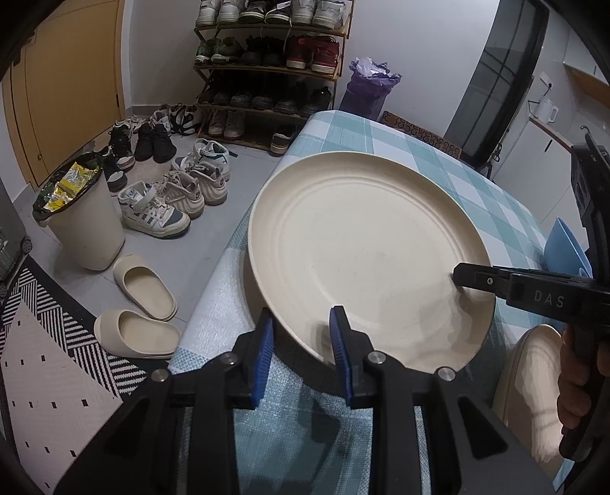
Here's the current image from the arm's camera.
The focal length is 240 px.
Please compare the surface at (197, 192) and the surface at (306, 164) and say which is nearer to the camera. Answer in JSON.
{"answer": "surface at (306, 164)"}

Could you estimate how far the surface at (130, 193) is from the camera? Give it in millimeters. Answer in JSON.
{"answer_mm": 575}

Can you measure the surface at (197, 192) to the surface at (299, 378)? Give it in millimeters. Answer in JSON.
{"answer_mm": 715}

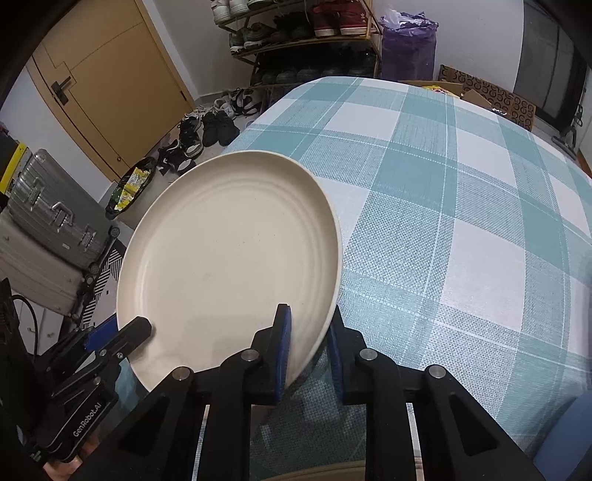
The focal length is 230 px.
Please compare the surface at (336, 342) and the surface at (135, 385) and say which is nearer to the camera. Answer in JSON.
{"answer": "surface at (336, 342)"}

Could you estimate how far the checked tablecloth at pixel (463, 222) is from the camera? Give it in millimeters. Answer in JSON.
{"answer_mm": 149}

Can you measure the surface at (135, 385) to the checked tablecloth at pixel (463, 222)? Give it in millimeters. Answer in JSON.
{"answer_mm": 313}

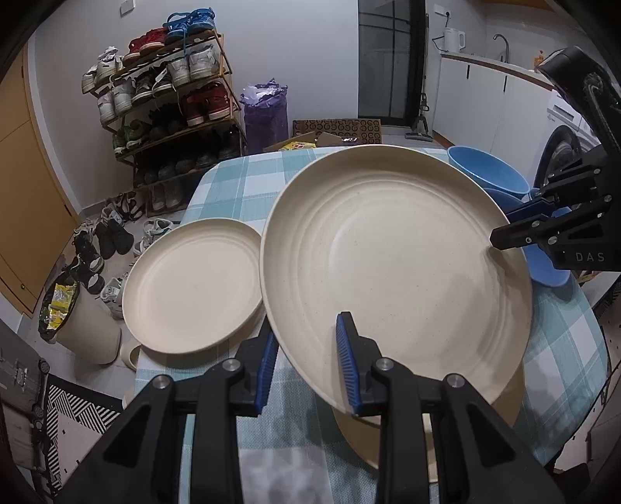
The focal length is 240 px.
Please compare the purple bag at pixel (266, 116) and the checked table at pixel (233, 186) and say which is nearer to the camera. Answer in JSON.
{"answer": "checked table"}

Could you estimate how far the shoe rack at pixel (171, 101) is from the camera? Give it in millimeters. Answer in JSON.
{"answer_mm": 818}

Can you measure the shoe rack at pixel (171, 101) to the checked table at pixel (233, 186)? Give it in millimeters. Answer in JSON.
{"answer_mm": 892}

